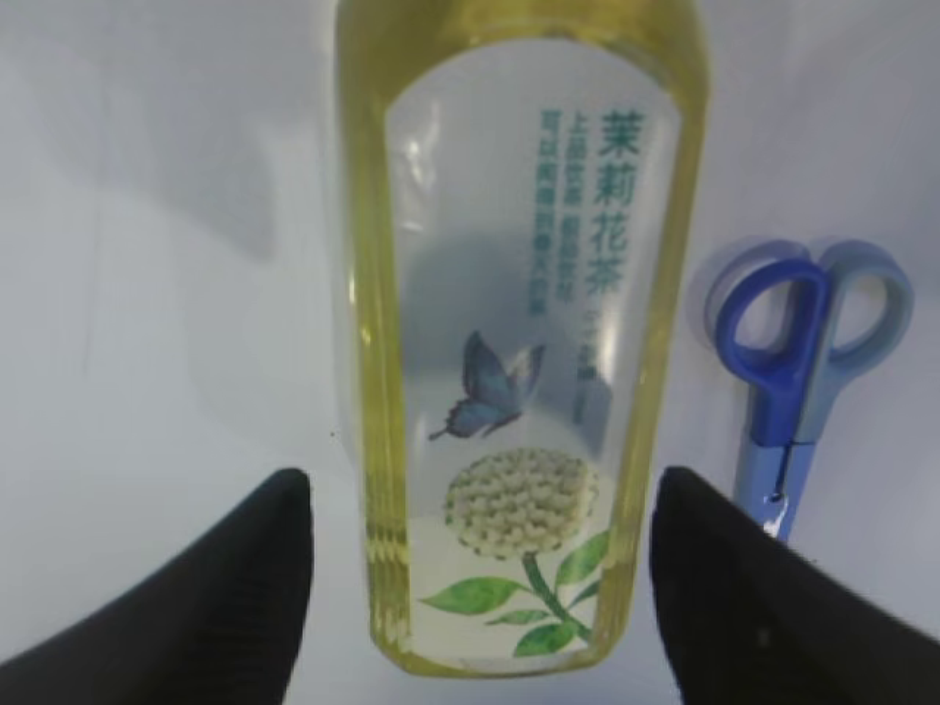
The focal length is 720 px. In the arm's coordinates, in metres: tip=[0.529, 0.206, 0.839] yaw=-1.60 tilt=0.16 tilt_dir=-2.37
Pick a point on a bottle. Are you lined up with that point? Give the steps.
Bottle: at (514, 338)
Going straight down, the gripper lands at: (479, 487)
Gap right in the image ≈ 0.005 m
Gap up in the image ≈ 0.030 m
Image right, in the arm's axes = (cos(yaw), sin(yaw)) = (cos(-1.60), sin(-1.60)) = (-0.029, -1.000)
Image up, in the arm's axes = (-sin(yaw), cos(yaw)) = (1.000, -0.029)
Move = gap right * image right + gap up * image up = 0.005 * (-0.029, -1.000) + 0.030 * (1.000, -0.029) = (0.030, -0.006) m
Goal = tip + move = (0.529, 0.206) + (0.030, -0.006) = (0.559, 0.200) m
Distance to move = sqrt(0.030^2 + (-0.006)^2) = 0.031 m
Lined up (within 0.02 m)? 0.031 >= 0.02, so no
